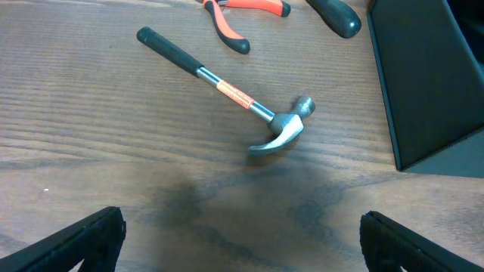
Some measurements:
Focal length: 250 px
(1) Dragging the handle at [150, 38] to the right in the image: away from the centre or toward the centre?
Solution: toward the centre
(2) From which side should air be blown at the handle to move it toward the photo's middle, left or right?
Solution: left
